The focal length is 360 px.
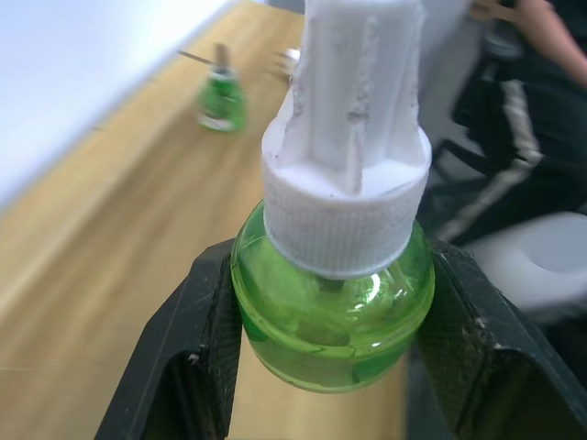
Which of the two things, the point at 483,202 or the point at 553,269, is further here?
the point at 483,202

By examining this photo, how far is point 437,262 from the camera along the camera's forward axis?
73 mm

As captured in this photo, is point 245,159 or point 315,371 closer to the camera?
point 315,371

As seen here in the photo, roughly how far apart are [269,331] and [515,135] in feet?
3.11

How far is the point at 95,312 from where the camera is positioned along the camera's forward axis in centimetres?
20.1

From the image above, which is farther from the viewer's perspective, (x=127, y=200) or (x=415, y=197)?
(x=127, y=200)

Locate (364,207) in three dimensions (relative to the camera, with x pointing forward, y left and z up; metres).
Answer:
(0.055, -0.011, 0.002)

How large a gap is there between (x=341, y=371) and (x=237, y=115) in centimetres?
28.3

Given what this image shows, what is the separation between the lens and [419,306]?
0.07 m

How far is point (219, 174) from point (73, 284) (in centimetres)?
12.7

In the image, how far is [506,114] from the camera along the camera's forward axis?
2.786 feet

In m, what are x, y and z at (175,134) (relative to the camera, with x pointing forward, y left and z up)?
(0.312, 0.102, 0.073)

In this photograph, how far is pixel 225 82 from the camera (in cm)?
30.1

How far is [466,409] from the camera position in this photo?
6.4 cm

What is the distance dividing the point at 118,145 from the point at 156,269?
12.9cm

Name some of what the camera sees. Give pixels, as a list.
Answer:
- white cap [353, 137]

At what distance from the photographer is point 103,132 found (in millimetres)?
302

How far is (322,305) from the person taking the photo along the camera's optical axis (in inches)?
2.53
